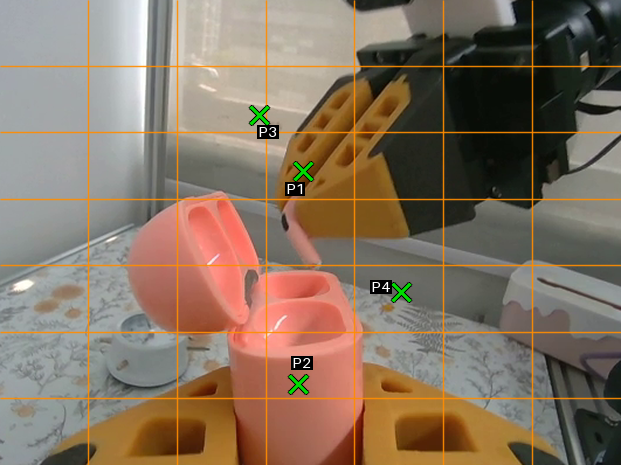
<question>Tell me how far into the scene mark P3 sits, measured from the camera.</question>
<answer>About 0.858 metres.</answer>
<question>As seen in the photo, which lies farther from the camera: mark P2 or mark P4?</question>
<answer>Mark P4.</answer>
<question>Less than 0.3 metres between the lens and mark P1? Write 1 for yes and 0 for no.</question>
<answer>1</answer>
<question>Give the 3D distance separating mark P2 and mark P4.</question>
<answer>About 0.822 metres.</answer>
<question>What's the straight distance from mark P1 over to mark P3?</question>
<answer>About 0.704 metres.</answer>
